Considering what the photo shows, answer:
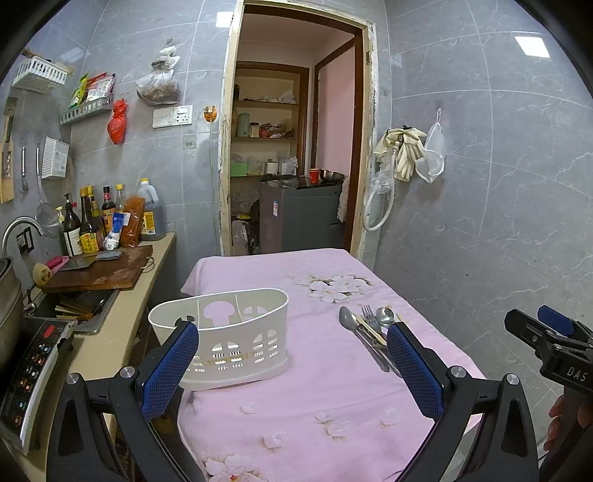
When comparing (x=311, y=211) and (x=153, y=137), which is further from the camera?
(x=311, y=211)

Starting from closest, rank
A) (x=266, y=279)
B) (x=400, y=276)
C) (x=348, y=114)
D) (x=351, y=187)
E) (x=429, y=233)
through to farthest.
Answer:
1. (x=266, y=279)
2. (x=429, y=233)
3. (x=400, y=276)
4. (x=351, y=187)
5. (x=348, y=114)

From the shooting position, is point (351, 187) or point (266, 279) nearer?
point (266, 279)

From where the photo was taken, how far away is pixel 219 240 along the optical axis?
39.21 inches

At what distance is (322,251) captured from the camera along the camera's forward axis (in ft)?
2.491

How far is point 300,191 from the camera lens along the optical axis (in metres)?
1.393

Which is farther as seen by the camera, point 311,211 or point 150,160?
point 311,211

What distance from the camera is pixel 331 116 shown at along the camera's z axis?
63.73 inches

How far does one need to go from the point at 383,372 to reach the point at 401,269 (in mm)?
879

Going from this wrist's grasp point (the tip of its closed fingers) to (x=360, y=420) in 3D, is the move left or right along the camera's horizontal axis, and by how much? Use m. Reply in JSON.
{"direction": "right", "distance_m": 0.085}

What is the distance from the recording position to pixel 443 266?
0.823 metres

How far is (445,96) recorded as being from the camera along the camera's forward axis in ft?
2.014

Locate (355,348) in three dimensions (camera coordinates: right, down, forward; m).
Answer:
(0.113, 0.162, 0.378)

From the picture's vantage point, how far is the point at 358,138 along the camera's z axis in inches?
42.21

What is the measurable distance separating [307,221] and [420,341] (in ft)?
3.898

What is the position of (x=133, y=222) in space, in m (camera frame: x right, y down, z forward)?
(-0.603, -0.136, 0.703)

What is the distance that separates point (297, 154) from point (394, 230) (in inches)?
56.84

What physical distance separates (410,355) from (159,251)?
81.0cm

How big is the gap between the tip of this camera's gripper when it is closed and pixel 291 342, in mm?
288

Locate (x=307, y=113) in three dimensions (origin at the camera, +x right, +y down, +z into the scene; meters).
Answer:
(0.143, -1.429, 1.925)

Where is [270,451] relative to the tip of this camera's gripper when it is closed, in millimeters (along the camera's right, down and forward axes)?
(-25, 185, 59)

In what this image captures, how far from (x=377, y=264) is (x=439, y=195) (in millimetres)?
577

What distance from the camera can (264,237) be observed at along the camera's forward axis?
1.810 metres

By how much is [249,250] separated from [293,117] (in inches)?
57.08

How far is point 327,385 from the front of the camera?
0.991 feet

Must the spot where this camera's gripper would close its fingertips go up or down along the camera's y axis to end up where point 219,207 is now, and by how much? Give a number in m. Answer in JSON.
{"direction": "up", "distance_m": 0.258}

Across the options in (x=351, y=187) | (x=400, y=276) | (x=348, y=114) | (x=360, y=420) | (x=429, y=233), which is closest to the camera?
(x=360, y=420)
